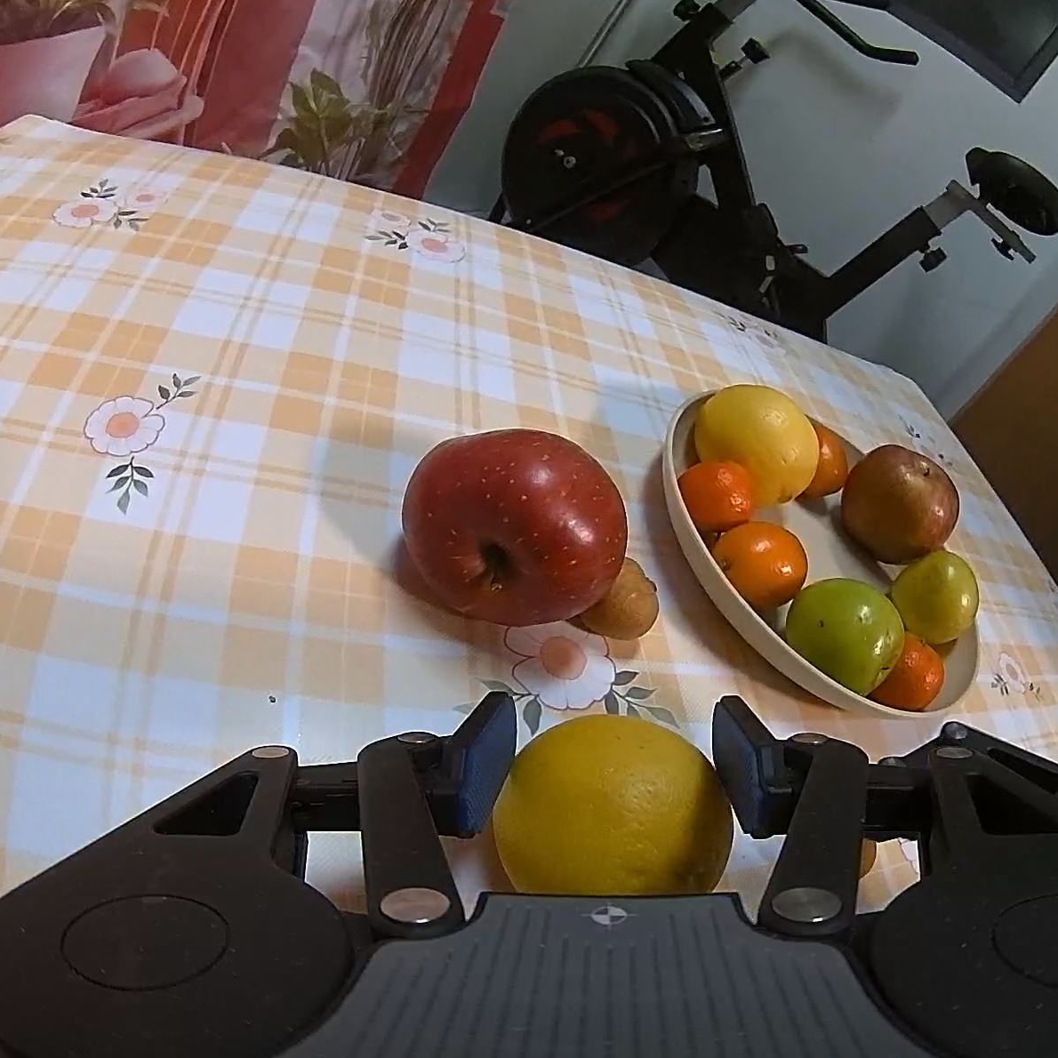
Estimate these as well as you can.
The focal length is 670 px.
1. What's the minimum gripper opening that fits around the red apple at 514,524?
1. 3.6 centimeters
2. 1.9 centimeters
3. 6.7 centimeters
3.
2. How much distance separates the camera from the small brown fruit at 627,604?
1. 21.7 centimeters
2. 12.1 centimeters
1.
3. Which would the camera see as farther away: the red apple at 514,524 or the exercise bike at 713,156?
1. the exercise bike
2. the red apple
1.
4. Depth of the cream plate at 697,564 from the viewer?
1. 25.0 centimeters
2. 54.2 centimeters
1.
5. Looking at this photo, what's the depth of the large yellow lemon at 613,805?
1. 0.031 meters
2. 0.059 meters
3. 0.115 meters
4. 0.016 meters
3.
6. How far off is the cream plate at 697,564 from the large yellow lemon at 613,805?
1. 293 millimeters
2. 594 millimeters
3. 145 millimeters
3.
